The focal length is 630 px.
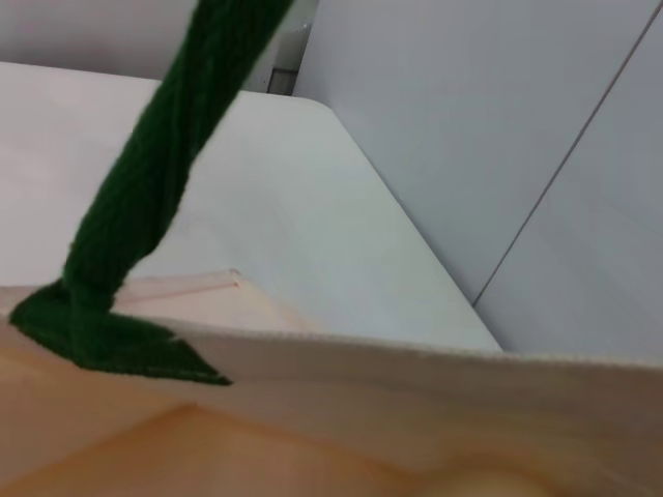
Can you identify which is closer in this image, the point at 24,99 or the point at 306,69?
the point at 24,99

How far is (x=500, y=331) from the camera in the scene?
0.46m

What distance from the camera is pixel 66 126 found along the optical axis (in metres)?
0.51

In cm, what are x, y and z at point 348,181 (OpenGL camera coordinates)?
(0.9, 6.4, -58.3)

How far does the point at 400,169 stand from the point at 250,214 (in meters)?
0.16

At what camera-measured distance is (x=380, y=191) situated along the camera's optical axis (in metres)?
0.58

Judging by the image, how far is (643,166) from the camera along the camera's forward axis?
35.9 centimetres

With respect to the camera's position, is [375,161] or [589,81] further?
[375,161]

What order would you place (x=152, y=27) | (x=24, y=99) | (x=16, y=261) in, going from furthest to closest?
1. (x=152, y=27)
2. (x=24, y=99)
3. (x=16, y=261)

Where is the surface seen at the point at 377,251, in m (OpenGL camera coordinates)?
(0.032, -0.001, -0.508)

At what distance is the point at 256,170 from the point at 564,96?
0.858 ft

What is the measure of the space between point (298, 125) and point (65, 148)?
0.764ft

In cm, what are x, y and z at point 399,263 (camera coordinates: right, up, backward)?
(4.9, -1.1, -50.2)

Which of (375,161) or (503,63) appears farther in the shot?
(375,161)

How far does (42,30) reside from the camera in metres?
0.64

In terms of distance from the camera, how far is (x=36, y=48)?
0.65m

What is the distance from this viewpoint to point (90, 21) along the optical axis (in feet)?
2.17

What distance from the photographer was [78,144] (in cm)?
50.1

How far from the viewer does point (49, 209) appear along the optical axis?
43.4cm

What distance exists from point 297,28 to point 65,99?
12.42 inches

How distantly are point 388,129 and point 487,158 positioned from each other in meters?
0.15

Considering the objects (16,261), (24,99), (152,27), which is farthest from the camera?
(152,27)

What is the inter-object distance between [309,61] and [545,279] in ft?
1.55
